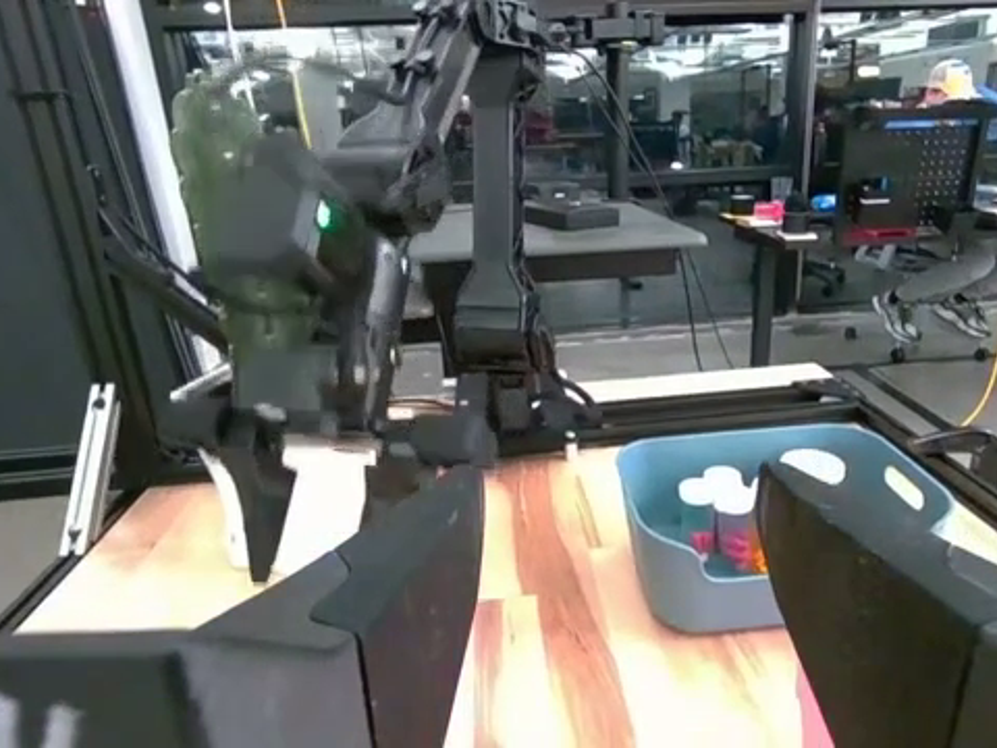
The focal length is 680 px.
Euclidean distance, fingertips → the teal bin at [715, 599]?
Estimated at 33.5 centimetres.
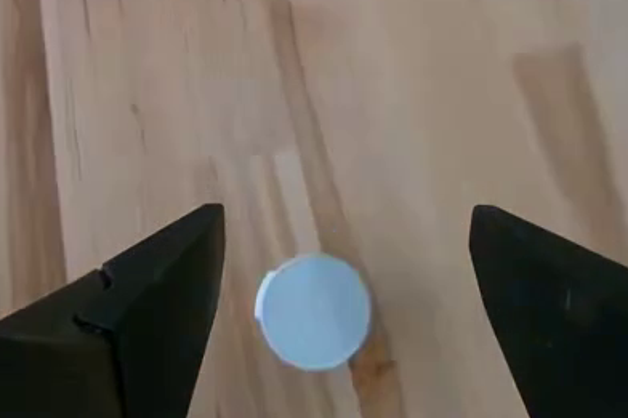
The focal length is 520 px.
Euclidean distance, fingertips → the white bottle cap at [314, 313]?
Estimated at 2.8 centimetres.
